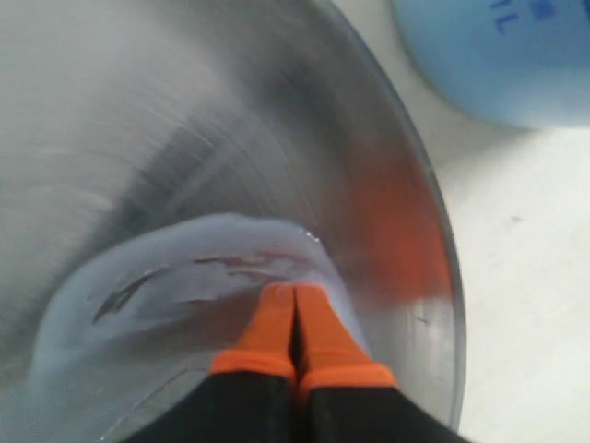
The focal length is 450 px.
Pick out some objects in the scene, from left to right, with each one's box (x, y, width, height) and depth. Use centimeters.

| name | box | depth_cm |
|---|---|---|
| metal bowl | [0, 0, 465, 426] | 10.0 |
| translucent white plastic piece | [0, 214, 368, 229] | 11.2 |
| blue plastic container | [394, 0, 196, 127] | 8.8 |

